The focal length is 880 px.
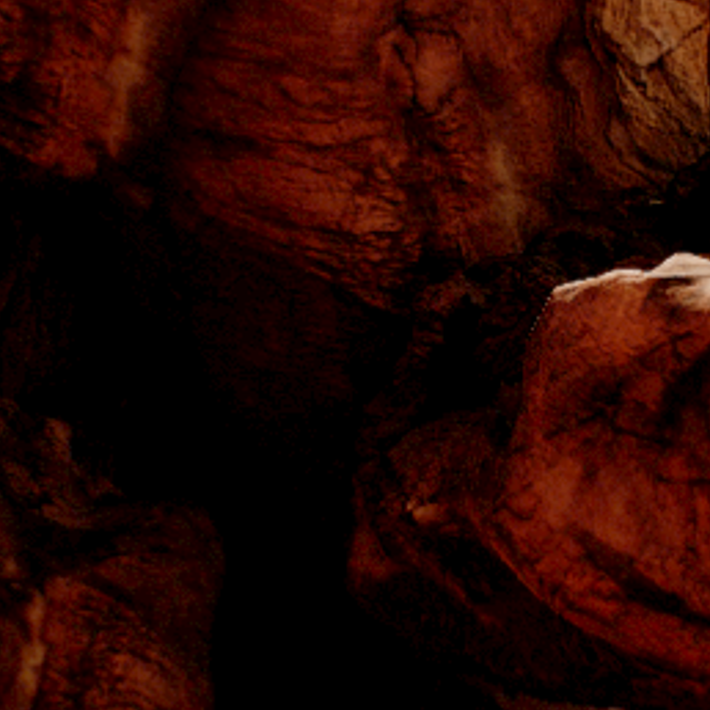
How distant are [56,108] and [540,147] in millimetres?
7363

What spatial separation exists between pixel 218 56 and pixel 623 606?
10754 millimetres

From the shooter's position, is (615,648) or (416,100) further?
(416,100)

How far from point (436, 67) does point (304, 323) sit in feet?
14.8

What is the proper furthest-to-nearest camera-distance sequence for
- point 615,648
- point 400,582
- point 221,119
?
1. point 221,119
2. point 400,582
3. point 615,648

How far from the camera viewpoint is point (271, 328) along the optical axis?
14790 millimetres

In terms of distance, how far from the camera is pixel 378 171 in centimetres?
1342

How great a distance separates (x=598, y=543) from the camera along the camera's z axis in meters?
6.76

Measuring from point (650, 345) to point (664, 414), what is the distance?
0.54 meters

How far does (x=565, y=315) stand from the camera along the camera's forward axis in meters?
6.31

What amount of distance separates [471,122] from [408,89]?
3.55ft

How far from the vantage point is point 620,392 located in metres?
6.25

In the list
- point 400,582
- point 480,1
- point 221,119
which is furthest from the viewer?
point 221,119

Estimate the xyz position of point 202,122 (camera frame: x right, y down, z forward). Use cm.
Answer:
(-228, -376, 1467)

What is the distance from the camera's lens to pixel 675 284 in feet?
19.2

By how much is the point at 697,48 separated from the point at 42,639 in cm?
1359

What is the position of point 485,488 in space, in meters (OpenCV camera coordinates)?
(1.20, 1.15, 7.70)

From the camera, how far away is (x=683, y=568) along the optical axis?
6.37 meters

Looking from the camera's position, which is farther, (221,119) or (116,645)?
(221,119)

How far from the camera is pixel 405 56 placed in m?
13.1

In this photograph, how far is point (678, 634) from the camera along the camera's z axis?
22.1 ft

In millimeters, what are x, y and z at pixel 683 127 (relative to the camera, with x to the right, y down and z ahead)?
(5787, -3991, 14413)

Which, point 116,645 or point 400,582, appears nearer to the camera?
point 400,582
